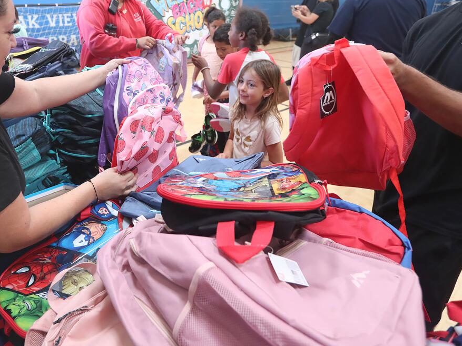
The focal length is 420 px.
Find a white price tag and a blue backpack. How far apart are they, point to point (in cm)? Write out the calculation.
White price tag: at (287, 270), depth ≈ 77.9 cm
Blue backpack: at (362, 231), depth ≈ 94.8 cm
Difference across the image ≈ 21.4 cm
Depth difference = 94.8 - 77.9 = 16.9 cm
Distance = √(difference across the image² + depth difference²) = √(21.4² + 16.9²) = 27.3 cm
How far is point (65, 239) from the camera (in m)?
1.122
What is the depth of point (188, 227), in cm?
87.4
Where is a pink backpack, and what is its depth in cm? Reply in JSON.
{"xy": [349, 118], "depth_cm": 114.3}
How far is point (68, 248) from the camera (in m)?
1.099
